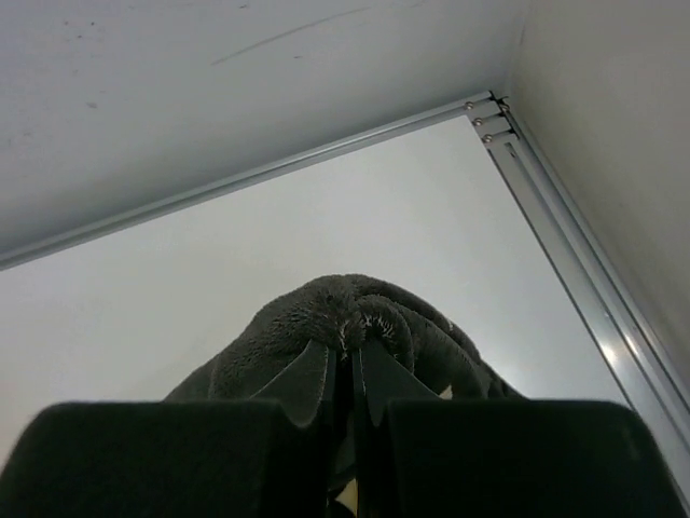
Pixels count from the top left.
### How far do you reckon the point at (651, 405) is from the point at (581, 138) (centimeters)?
30.9

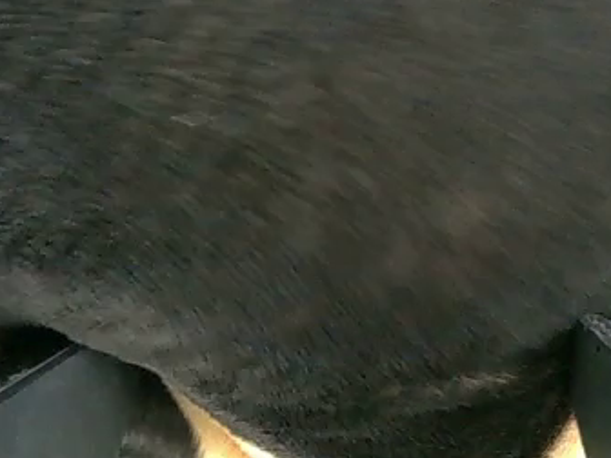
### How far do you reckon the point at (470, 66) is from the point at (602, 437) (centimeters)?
6.9

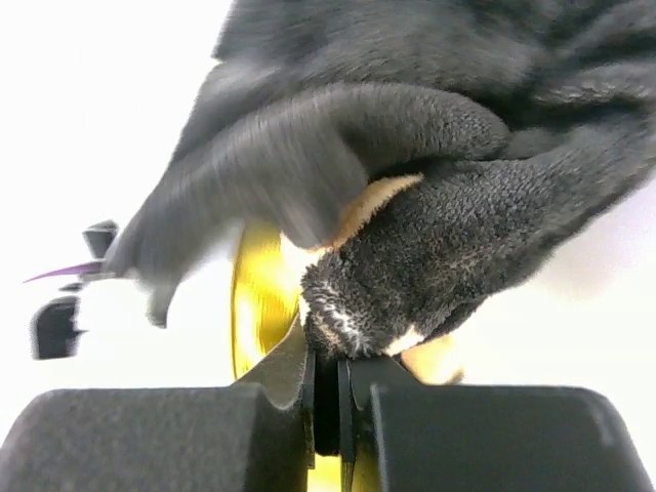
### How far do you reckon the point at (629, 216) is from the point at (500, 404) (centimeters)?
27.2

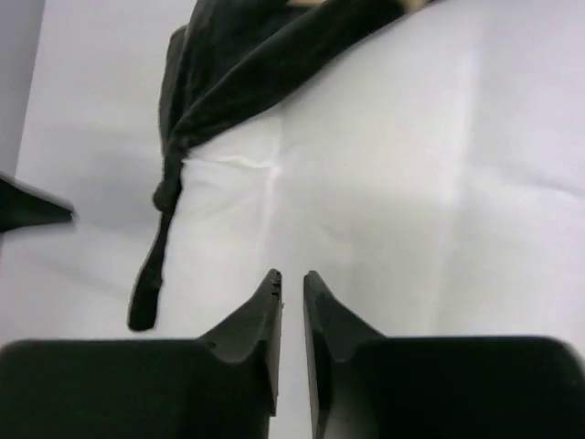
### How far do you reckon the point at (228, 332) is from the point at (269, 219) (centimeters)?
21.4

